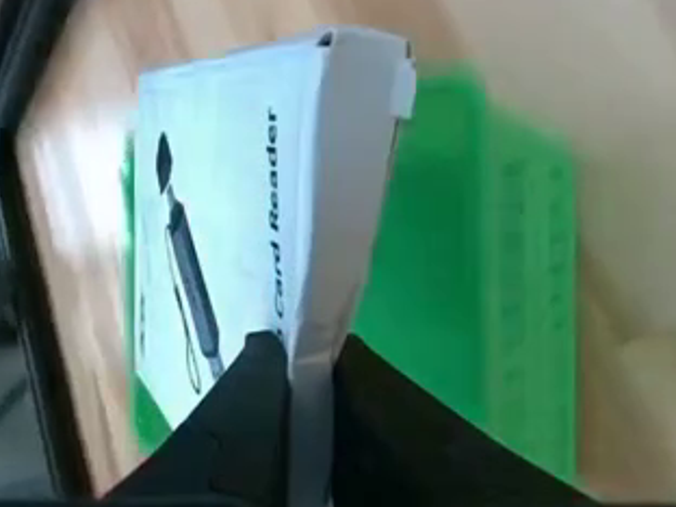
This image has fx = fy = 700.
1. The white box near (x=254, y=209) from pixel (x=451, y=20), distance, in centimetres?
I get 12.9 cm.
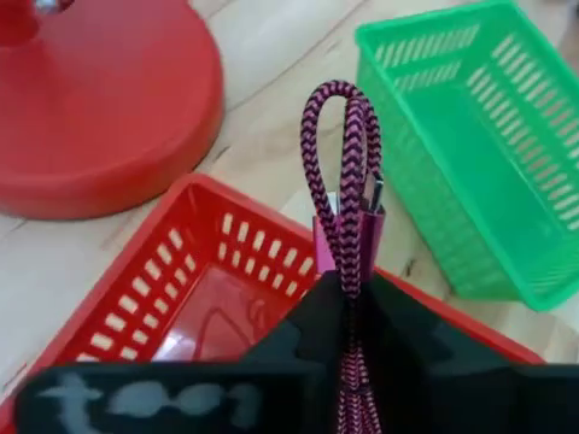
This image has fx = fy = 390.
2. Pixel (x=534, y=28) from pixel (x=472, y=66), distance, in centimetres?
I get 4.1 cm.
